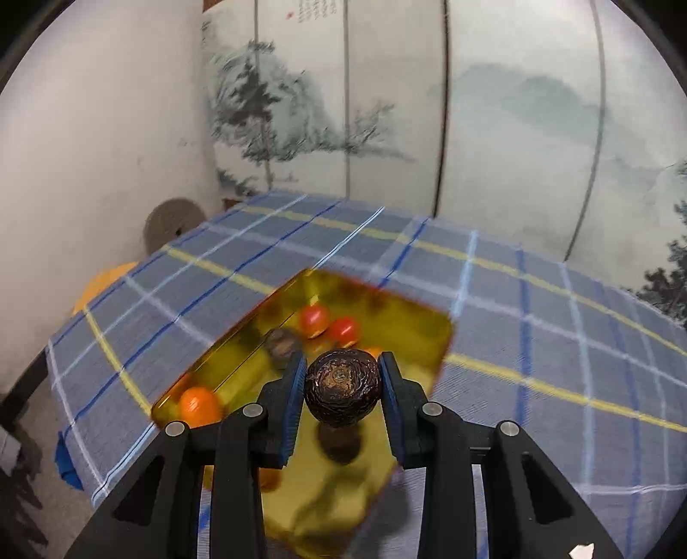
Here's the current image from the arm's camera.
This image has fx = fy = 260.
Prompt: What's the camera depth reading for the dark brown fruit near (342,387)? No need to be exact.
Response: about 10 centimetres

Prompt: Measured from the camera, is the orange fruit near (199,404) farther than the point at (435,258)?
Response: no

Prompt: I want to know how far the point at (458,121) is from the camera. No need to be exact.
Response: about 61 centimetres

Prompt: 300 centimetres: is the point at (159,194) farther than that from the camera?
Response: no

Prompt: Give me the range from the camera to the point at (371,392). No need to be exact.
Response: about 10 centimetres

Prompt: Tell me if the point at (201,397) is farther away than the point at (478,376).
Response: no

